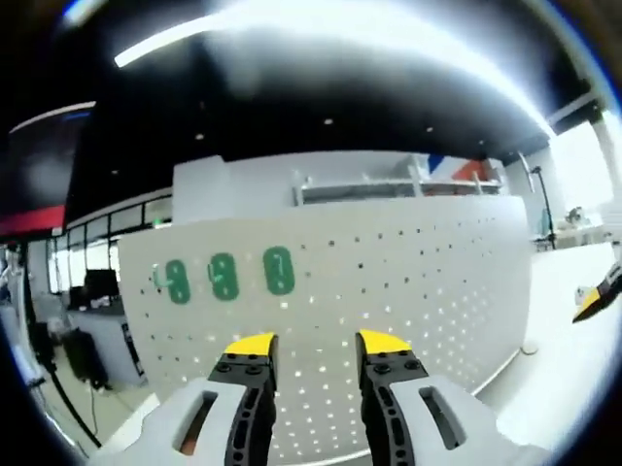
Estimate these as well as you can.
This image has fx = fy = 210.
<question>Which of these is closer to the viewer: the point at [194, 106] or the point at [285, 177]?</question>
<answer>The point at [194, 106]</answer>
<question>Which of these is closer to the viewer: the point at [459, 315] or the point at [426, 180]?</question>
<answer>The point at [459, 315]</answer>
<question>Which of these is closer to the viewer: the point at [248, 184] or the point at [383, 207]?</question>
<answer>The point at [383, 207]</answer>
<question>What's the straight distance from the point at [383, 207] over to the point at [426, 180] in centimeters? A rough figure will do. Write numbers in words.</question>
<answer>Two hundred eighty-one centimetres</answer>
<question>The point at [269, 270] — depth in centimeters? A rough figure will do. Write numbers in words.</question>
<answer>Eighteen centimetres</answer>
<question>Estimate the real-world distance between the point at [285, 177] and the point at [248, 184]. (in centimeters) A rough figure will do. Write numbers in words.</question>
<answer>Fifty-one centimetres</answer>
